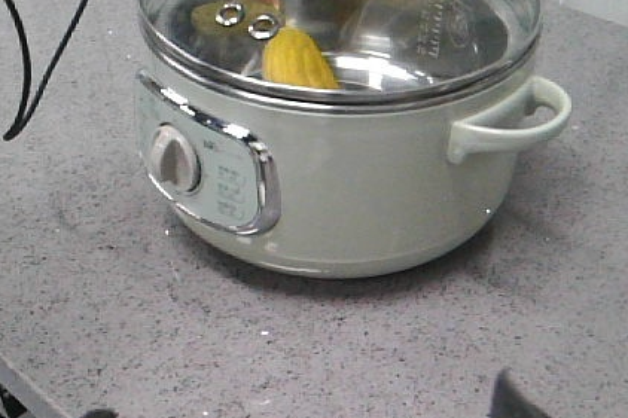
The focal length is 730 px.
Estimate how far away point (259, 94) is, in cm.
36.3
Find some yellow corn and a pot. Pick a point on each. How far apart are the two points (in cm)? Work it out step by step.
Yellow corn: pixel (298, 60), depth ≈ 47.8 cm
Pot: pixel (343, 170), depth ≈ 37.8 cm
Difference in the image plane ≈ 8.6 cm
Depth difference = 47.8 − 37.8 = 10.0 cm
Distance = √(difference in the image plane² + depth difference²) = √(8.6² + 10.0²) = 13.2 cm
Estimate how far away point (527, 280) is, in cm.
46.4
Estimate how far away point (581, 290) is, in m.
0.458
